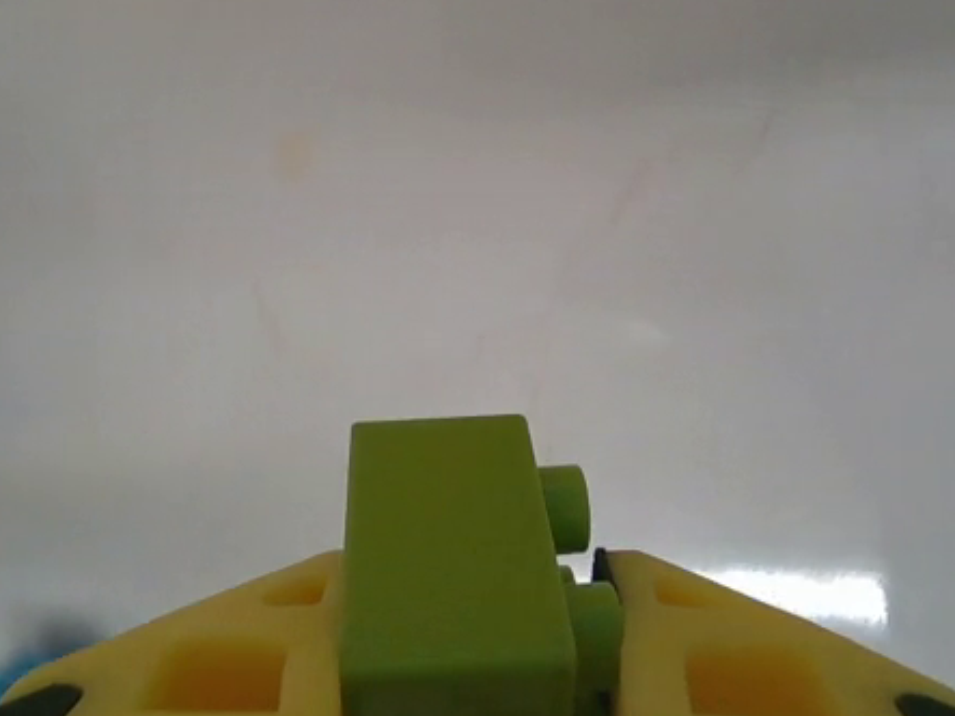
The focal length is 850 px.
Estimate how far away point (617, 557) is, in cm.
9.0
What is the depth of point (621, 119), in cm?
20.1
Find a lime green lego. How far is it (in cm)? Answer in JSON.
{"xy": [468, 639], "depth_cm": 6.8}
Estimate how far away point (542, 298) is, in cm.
21.2
